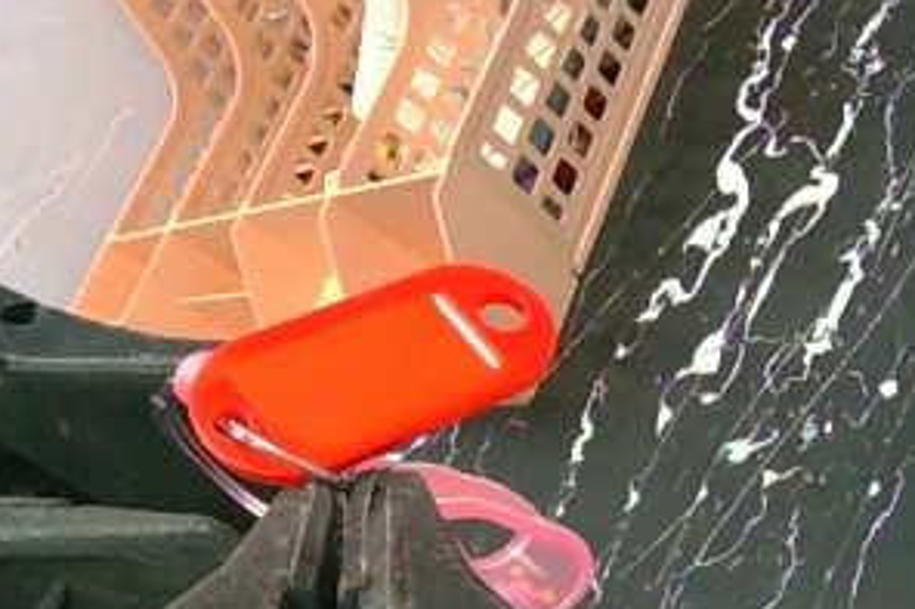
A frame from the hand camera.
Input: how long is the thing, the red-headed key
Measure in metres. Return JSON.
Output: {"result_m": 0.048}
Input: I'd like to know the width of the red-headed key. Measure in metres. Return JSON.
Output: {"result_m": 0.020}
Input: Depth of the red-headed key from the viewer, in metres? Return JSON.
Output: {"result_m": 0.157}
